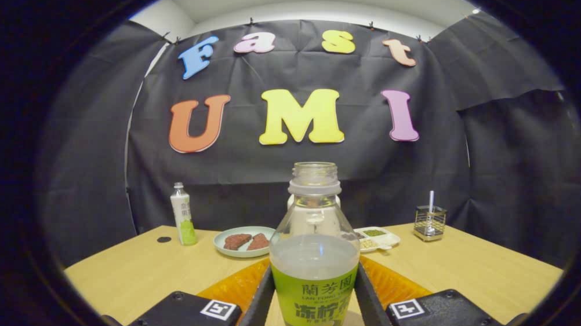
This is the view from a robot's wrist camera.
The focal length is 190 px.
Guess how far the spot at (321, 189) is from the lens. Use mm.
The spot at (321, 189) sits about 106 millimetres away.
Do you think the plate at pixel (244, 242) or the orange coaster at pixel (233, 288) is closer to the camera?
The orange coaster is in front.
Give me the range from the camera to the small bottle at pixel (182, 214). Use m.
Its depth is about 0.462 metres.
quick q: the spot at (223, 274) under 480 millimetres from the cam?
Yes
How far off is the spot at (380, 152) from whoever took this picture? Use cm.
It's roughly 68.5 centimetres from the lens.
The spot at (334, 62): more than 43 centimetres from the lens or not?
Yes
